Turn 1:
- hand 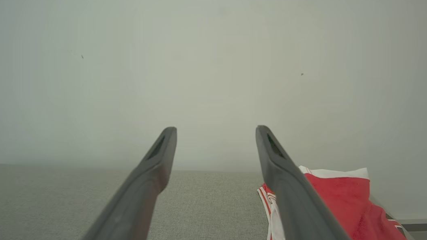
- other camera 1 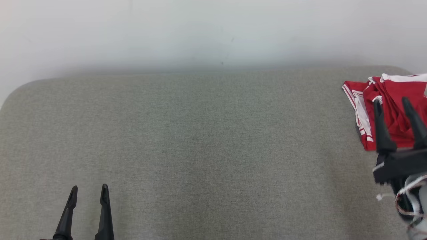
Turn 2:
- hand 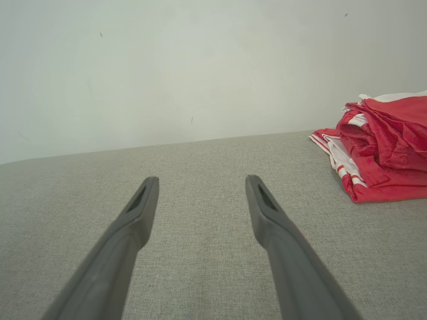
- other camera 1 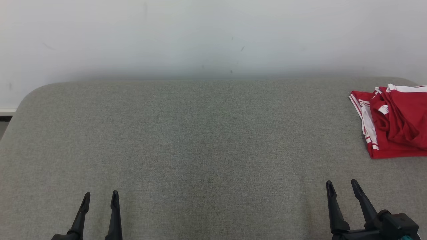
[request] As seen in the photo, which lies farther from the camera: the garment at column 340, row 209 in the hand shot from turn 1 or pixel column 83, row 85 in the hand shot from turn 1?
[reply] pixel column 83, row 85 in the hand shot from turn 1
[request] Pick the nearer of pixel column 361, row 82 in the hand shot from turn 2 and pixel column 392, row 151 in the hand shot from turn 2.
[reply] pixel column 392, row 151 in the hand shot from turn 2
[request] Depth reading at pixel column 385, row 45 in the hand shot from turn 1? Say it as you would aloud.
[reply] forty-five centimetres
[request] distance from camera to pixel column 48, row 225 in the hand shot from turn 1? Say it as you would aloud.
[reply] thirty-one centimetres
